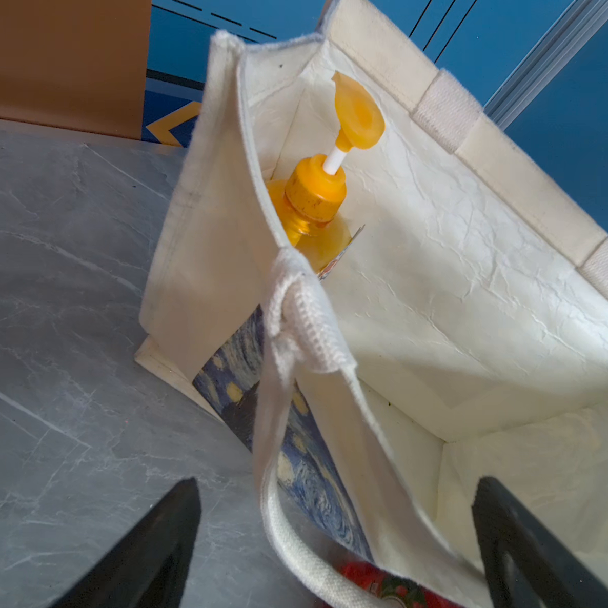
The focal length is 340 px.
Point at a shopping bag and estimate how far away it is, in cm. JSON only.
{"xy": [492, 344], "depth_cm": 31.3}
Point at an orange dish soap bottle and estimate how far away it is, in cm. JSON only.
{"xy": [307, 199], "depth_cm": 21.6}
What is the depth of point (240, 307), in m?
0.189
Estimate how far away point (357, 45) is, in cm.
22.4
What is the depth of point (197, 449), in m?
0.307
